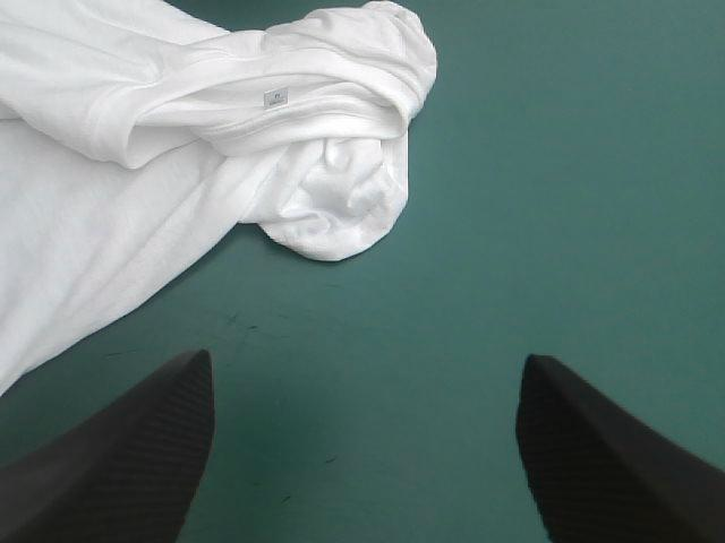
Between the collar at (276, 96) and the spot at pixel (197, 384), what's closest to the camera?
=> spot at pixel (197, 384)
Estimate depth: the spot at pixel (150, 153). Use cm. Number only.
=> 34
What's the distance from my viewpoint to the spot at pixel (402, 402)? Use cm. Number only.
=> 35
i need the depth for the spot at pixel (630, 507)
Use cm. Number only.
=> 8
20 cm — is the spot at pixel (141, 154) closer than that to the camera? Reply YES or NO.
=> NO
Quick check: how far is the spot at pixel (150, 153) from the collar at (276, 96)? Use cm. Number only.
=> 9
